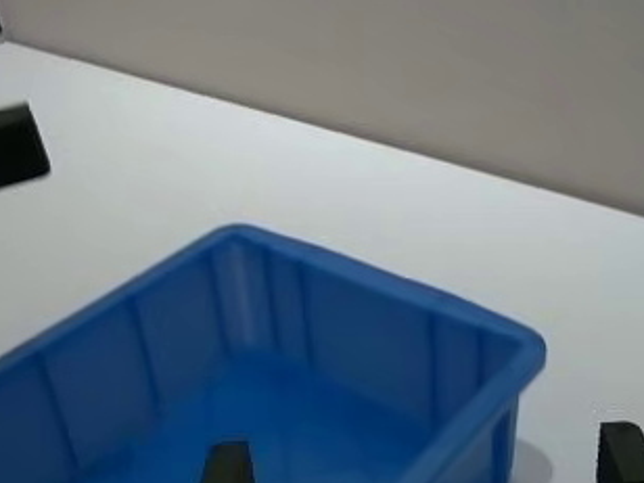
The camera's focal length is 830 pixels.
How far from the camera would you say the point at (320, 454) is? Round it. 37 cm.
Which one is deeper in the image, the point at (444, 452) or the point at (172, 67)? The point at (172, 67).
What is the true 3D distance from the point at (30, 28) to the point at (320, 454)? Round it. 70 cm.
What distance is the point at (458, 224) from the camera at? Round it. 54 cm.
